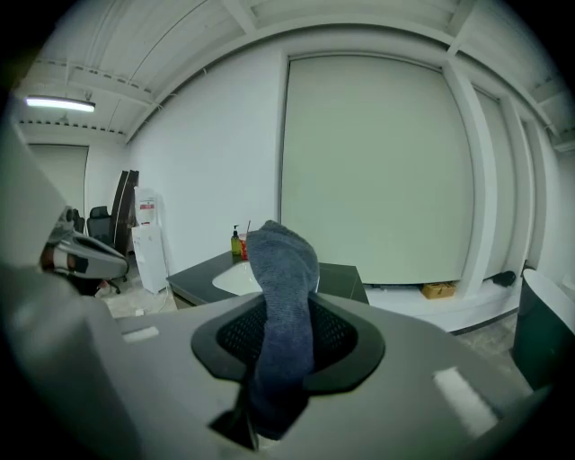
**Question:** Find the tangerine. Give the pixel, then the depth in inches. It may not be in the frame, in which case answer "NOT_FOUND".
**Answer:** NOT_FOUND

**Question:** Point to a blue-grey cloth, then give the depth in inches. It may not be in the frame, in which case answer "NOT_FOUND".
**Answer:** x=285, y=288, 3.6 inches

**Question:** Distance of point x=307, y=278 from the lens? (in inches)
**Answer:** 3.9 inches.

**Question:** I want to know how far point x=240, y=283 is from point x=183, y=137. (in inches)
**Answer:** 61.4 inches.

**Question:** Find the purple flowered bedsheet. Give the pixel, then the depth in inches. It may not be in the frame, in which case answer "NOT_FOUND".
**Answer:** NOT_FOUND

